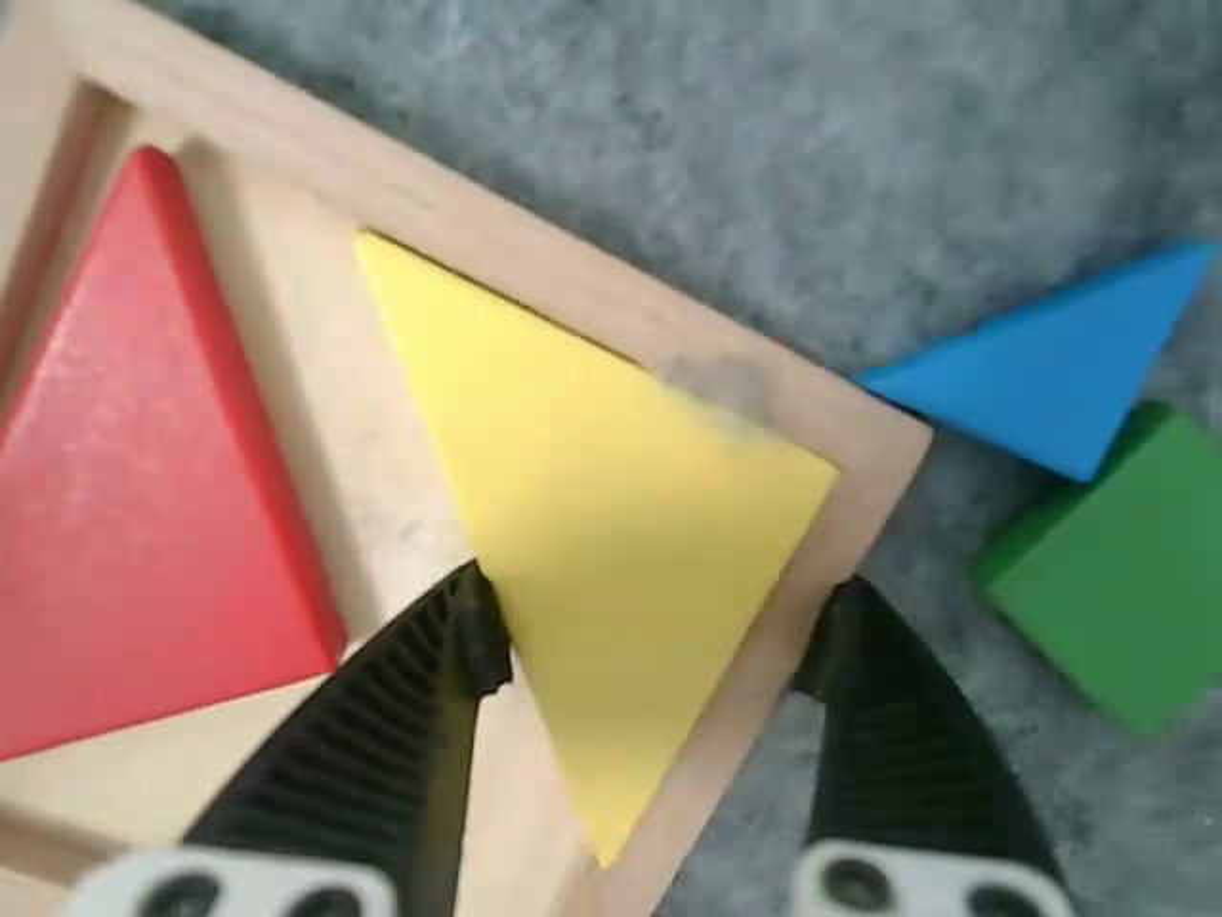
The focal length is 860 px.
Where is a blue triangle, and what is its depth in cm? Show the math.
Pixel: (1051, 373)
Edge pixels: (1031, 305), (1097, 467)
Span in pixels = √((1097 - 1031)² + (467 - 305)²) = 175 px
Real span ≈ 2.3 cm
Depth = focal length · real span / span in pixels = 860 · 2.3 / 175 = 11.3 cm
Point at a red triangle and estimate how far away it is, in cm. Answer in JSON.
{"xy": [134, 459], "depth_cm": 11.4}
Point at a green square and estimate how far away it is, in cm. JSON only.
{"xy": [1127, 575], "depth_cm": 12.1}
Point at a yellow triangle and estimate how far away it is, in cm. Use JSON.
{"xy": [611, 478], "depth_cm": 11.6}
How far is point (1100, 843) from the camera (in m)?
0.144
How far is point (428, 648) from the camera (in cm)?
10.3
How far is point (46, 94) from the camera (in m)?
0.102
